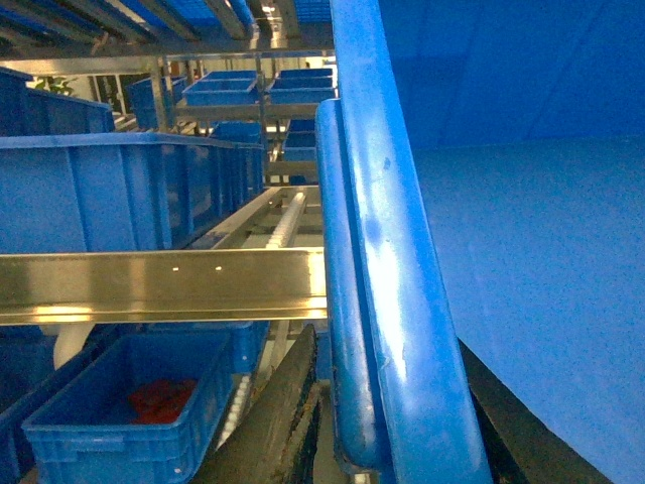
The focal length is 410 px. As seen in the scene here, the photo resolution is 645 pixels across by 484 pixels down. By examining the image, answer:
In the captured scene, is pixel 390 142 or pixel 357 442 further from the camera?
pixel 390 142

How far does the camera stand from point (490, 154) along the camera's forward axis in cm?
30.2

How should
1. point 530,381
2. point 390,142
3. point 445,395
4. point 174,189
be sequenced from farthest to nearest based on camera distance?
point 174,189
point 530,381
point 390,142
point 445,395

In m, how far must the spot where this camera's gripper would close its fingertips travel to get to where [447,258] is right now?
0.170

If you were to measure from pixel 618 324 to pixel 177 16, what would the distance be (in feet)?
3.965

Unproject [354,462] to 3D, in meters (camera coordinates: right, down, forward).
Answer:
(0.004, 0.039, 0.075)

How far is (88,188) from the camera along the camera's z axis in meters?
0.512

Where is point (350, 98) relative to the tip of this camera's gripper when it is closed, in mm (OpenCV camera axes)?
(-4, -64, 11)

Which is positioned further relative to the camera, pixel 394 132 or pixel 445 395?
pixel 394 132

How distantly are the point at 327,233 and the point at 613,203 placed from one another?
0.263 meters

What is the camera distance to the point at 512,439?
7.0cm

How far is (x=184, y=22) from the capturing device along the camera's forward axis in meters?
1.103

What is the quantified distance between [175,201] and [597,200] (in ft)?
1.702

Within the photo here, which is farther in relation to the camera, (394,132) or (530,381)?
(530,381)

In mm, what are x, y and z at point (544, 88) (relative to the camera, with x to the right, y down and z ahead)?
(131, -101, 251)

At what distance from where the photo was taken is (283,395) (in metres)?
0.081

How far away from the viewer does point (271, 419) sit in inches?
2.95

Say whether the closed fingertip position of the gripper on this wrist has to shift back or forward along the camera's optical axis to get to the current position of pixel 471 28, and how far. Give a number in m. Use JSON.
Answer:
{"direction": "forward", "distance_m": 0.101}

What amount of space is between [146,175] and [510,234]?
1.461 feet

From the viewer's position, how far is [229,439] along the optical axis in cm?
6.9

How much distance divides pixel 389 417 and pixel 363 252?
3.4 cm

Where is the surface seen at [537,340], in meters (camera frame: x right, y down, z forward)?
(0.118, 0.051, 0.233)

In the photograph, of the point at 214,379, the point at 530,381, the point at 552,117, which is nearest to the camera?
the point at 530,381

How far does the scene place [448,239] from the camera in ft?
0.864

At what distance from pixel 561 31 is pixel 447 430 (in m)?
0.236

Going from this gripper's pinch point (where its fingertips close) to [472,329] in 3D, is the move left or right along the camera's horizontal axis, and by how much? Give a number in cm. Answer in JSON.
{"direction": "right", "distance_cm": 7.3}

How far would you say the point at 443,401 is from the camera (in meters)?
0.068
